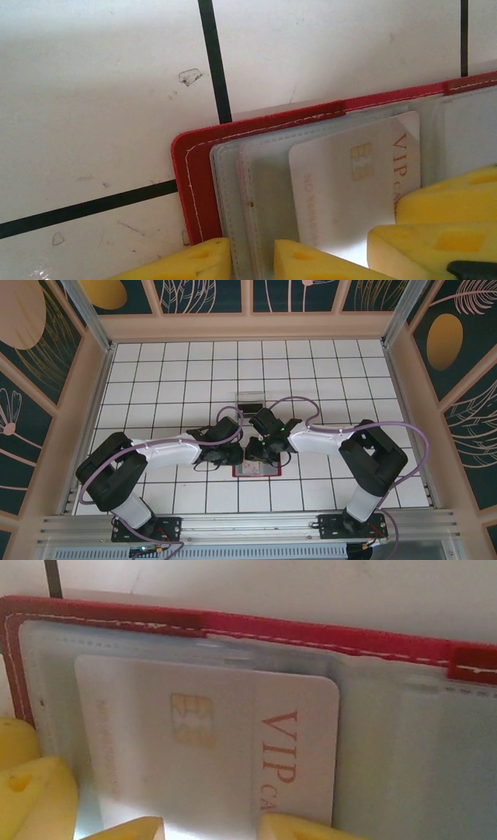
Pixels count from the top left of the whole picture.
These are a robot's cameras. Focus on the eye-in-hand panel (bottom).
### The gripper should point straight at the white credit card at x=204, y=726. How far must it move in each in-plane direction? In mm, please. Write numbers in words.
two millimetres to the left / twenty-four millimetres up

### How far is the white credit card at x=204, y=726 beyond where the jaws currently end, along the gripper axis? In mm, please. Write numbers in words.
six millimetres

